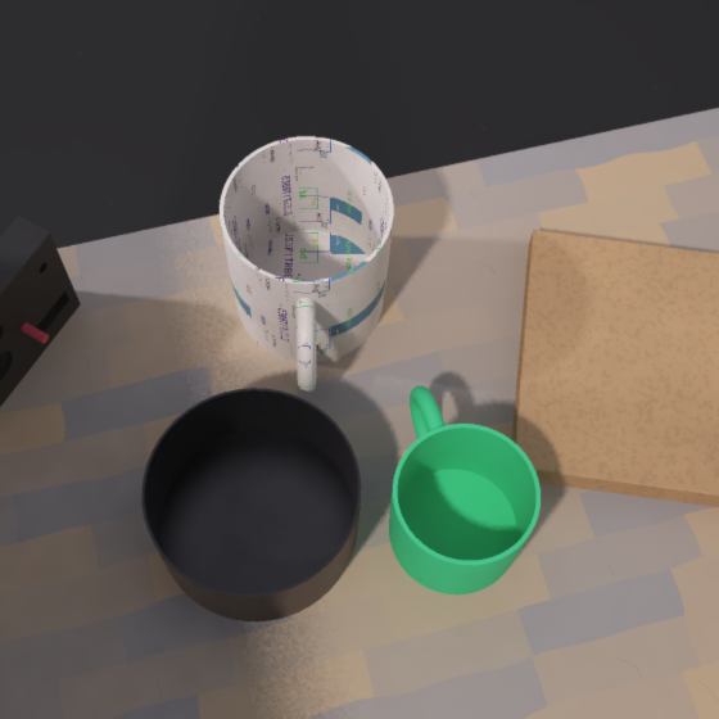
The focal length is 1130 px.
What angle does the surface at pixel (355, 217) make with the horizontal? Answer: 89°
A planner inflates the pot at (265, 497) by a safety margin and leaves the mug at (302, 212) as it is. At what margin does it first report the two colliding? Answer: 0.9 cm
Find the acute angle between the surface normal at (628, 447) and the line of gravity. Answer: 0°
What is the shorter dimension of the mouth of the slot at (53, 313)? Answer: 1.2 cm
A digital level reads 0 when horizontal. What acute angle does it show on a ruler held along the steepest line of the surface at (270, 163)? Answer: 90°
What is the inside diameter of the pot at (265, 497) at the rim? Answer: 11.2 cm
